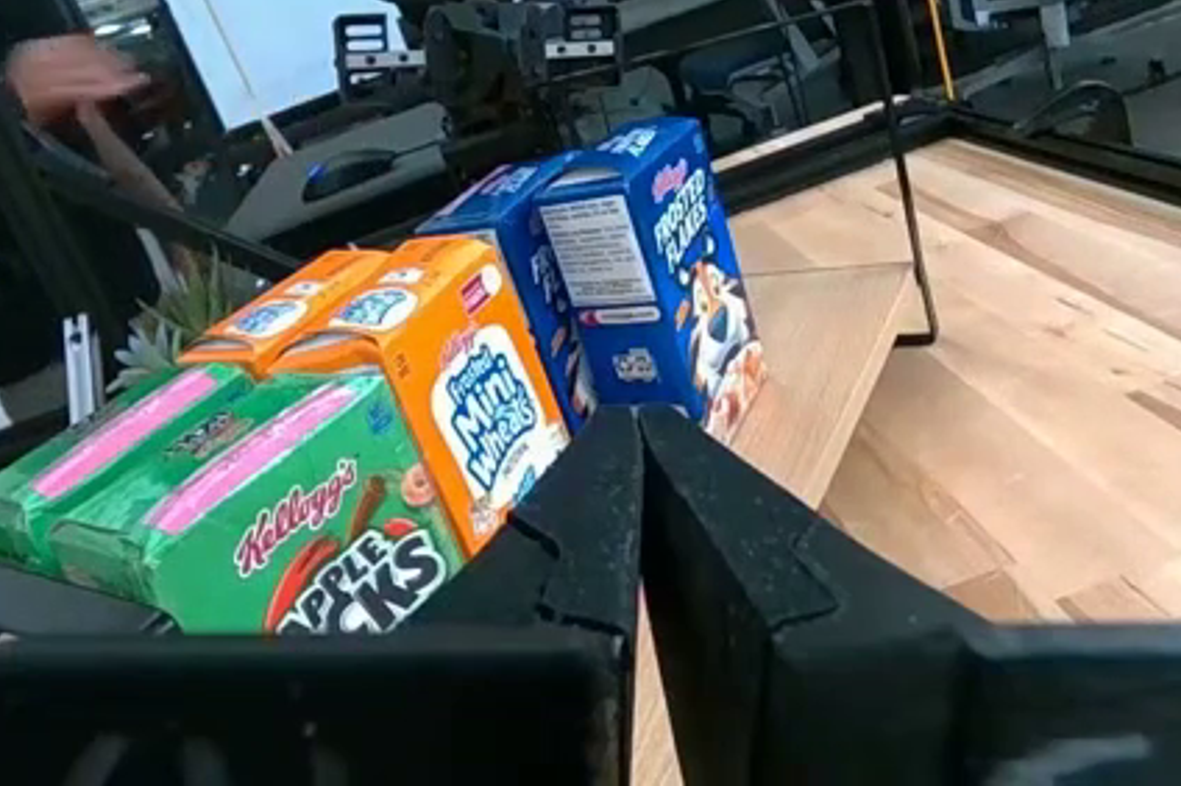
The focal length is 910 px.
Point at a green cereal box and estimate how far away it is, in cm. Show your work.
Pixel: (296, 544)
Endpoints: (167, 612), (413, 448)
Span in pixels = sqrt((413 - 167)^2 + (612 - 448)^2) = 296 px
Physical span: about 7.6 cm
Distance = focal length * physical span / span in pixels = 910 * 7.6 / 296 = 23.4 cm
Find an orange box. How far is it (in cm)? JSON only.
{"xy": [433, 327], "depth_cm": 26.7}
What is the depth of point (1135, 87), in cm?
338.2
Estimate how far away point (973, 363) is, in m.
0.446
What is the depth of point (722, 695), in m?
0.070
